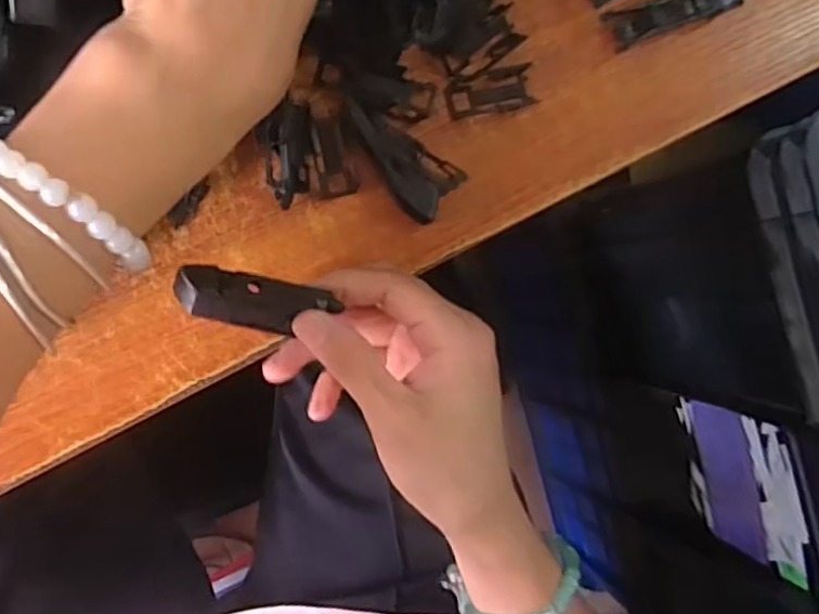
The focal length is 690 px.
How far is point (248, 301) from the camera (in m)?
0.274
